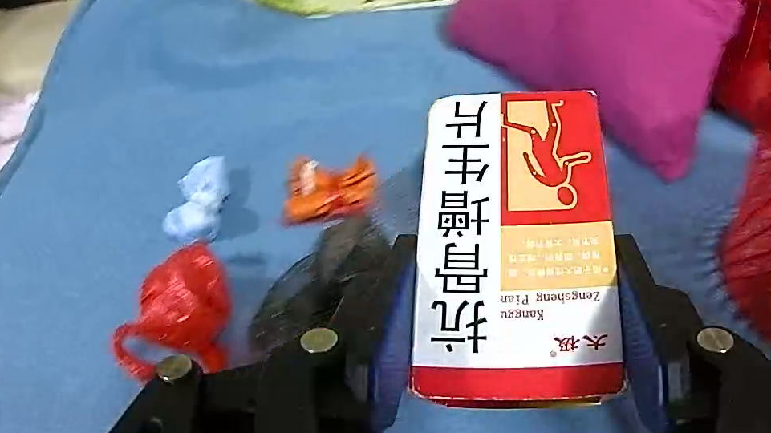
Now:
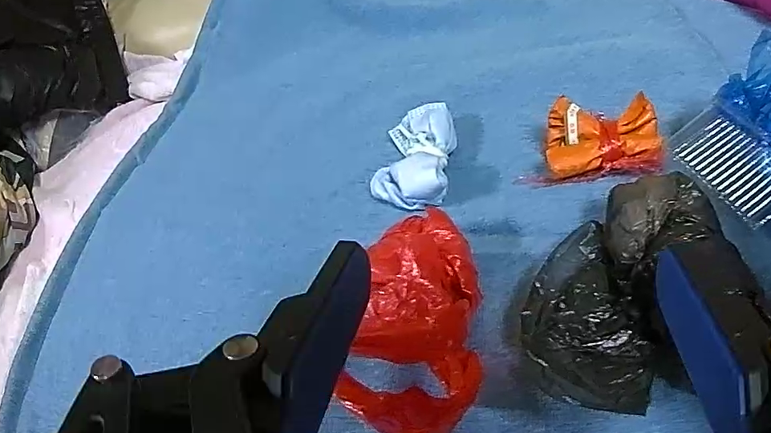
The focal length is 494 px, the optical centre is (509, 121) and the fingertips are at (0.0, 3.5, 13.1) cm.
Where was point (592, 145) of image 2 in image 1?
[323, 195]
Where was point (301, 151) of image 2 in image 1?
[117, 193]
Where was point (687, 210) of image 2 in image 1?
[365, 246]
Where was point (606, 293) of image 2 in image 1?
[314, 309]
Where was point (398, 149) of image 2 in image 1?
[183, 195]
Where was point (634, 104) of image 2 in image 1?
[356, 163]
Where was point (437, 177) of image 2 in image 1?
[207, 218]
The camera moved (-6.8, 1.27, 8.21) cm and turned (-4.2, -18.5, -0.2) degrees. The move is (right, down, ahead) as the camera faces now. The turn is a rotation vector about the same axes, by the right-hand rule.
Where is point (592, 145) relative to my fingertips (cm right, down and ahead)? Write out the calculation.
Same point in image 1: (323, 195)
Lens distortion: too large to triangulate
Depth ~ 28.3 cm
Right of the camera = (x - centre x) * depth / focal length = (592 - 509) * 28.3 / 494 = 4.8 cm
Down from the camera = (y - centre y) * depth / focal length = (145 - 121) * 28.3 / 494 = 1.4 cm
From the fingertips = (right, down, depth) - fingertips = (4.8, 1.4, 28.3) - (0.0, 3.5, 13.1) = (4.8, -2.1, 15.2) cm
Between the fingers? no
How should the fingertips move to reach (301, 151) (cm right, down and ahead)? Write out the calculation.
Same point in image 1: (117, 193)
Lens distortion: too large to triangulate
Depth ~ 34.1 cm
Right of the camera ~ -15.4 cm
Down from the camera ~ 2.2 cm
From the fingertips = (right, down, depth) - fingertips = (-15.4, 2.2, 34.1) - (0.0, 3.5, 13.1) = (-15.4, -1.3, 21.0) cm
Between the fingers? no
